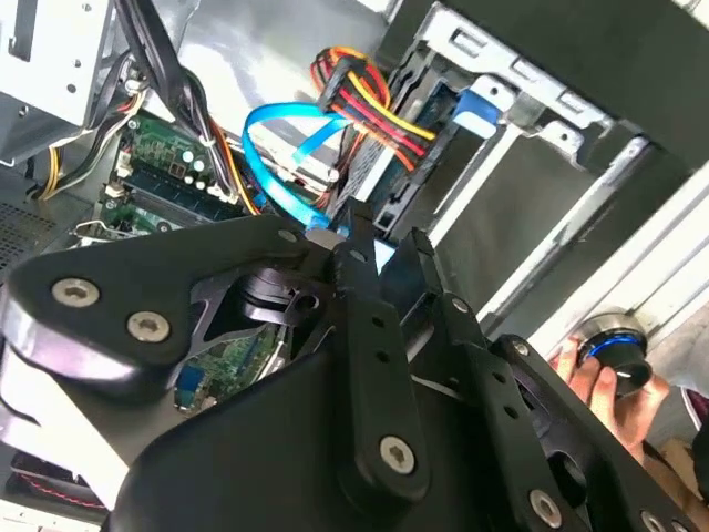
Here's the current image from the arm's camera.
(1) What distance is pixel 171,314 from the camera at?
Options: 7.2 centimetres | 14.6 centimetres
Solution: 7.2 centimetres
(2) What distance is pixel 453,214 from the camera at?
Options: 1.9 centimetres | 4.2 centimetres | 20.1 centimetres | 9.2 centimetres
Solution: 20.1 centimetres
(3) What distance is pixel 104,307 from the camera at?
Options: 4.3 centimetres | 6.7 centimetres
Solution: 6.7 centimetres
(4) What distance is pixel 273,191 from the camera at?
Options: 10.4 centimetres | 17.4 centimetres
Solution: 17.4 centimetres
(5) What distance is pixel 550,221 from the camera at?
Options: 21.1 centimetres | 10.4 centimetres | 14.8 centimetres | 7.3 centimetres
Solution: 21.1 centimetres
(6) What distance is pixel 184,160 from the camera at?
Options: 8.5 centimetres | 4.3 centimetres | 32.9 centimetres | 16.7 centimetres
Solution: 32.9 centimetres
